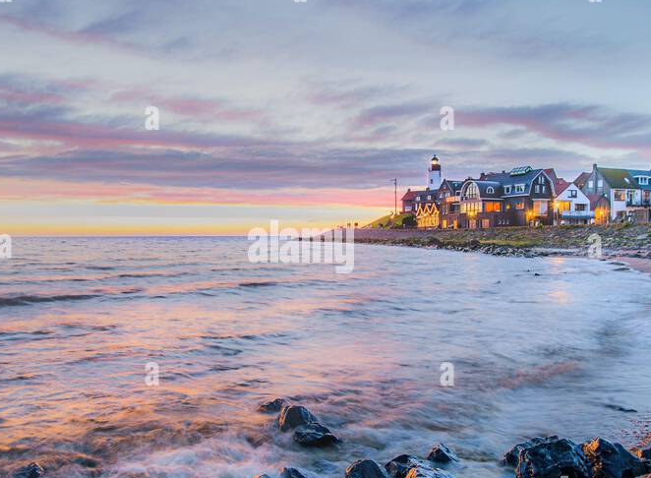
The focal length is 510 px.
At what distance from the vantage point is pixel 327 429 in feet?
22.8

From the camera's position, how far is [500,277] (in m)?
32.3

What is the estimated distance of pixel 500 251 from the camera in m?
60.8

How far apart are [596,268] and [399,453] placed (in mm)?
33392

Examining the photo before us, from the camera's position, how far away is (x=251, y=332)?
15600 millimetres

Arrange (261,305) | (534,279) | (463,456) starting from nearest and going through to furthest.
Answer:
(463,456) → (261,305) → (534,279)

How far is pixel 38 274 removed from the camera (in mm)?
36274

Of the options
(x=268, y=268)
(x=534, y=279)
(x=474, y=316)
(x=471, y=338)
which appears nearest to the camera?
(x=471, y=338)

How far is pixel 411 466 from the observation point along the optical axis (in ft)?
17.4

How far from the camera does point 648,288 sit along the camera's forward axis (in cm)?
2253

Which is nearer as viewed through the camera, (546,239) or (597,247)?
(597,247)

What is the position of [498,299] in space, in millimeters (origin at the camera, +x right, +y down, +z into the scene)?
(7520, 2796, 22548)

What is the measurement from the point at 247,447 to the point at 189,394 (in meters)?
2.79

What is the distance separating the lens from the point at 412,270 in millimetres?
41564

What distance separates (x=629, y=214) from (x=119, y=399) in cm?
8539

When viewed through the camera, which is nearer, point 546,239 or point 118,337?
point 118,337

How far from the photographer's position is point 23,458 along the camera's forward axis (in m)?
5.89

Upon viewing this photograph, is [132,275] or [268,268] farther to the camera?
[268,268]

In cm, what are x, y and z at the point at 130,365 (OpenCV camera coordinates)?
(-445, 292, 1110)

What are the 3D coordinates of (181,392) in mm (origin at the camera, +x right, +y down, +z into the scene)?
(-2655, 2858, 8951)

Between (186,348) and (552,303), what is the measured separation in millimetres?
14516

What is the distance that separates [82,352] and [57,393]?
3982 mm

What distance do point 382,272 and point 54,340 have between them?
29695mm
